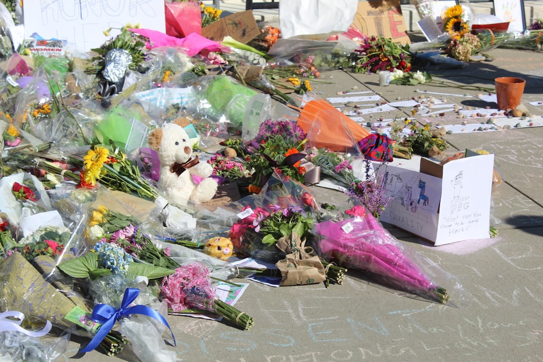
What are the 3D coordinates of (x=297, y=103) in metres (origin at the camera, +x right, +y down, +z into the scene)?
(0.25, -0.75, 5.50)

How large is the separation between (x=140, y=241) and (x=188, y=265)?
0.29 metres

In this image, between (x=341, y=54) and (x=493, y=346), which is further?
(x=341, y=54)

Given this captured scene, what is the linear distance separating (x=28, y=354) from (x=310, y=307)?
1324mm

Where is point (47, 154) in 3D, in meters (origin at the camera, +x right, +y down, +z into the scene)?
(-1.58, -0.19, 4.02)

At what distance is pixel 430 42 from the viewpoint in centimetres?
744

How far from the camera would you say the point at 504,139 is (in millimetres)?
4977

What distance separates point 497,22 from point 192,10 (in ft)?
13.8

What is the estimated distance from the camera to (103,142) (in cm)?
415

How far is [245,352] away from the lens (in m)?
2.59

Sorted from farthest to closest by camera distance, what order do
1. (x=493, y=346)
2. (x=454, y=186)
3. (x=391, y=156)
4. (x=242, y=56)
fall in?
(x=242, y=56)
(x=391, y=156)
(x=454, y=186)
(x=493, y=346)

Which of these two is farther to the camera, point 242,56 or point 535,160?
point 242,56

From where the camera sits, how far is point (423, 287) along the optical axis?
2.93 meters

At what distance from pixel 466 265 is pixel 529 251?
45 centimetres

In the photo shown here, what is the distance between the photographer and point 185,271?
2850 millimetres

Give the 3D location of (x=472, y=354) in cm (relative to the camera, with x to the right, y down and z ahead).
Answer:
(90, 78, 255)

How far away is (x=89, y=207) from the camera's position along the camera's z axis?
330cm

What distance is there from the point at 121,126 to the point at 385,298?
2.36 metres

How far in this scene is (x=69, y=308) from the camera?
2613 millimetres

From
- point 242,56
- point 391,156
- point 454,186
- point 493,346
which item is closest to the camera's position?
point 493,346

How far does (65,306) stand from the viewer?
8.59 ft

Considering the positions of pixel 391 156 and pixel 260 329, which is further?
pixel 391 156

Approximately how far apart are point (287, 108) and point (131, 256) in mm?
2254
